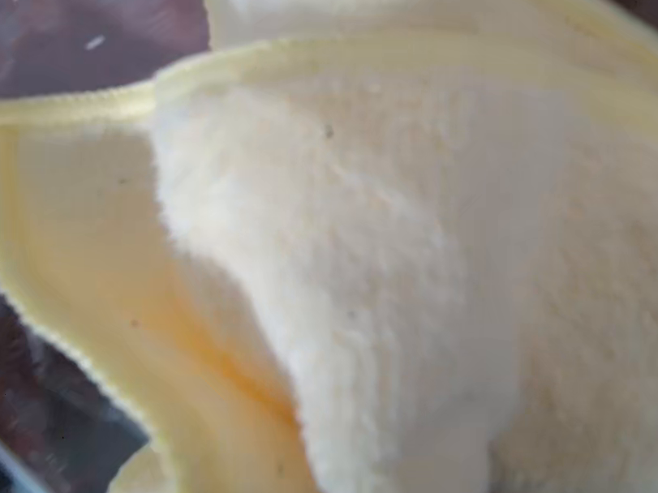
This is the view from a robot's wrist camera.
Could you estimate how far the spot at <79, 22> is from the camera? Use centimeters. roughly 15.1 cm
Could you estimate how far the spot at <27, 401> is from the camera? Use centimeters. roughly 28.9 cm
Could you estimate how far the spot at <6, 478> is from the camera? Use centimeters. roughly 34.8 cm
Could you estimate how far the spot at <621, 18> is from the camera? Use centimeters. roughly 7.2 cm
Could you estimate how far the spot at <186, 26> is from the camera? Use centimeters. roughly 12.9 cm
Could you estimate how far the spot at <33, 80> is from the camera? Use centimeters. roughly 17.6 cm
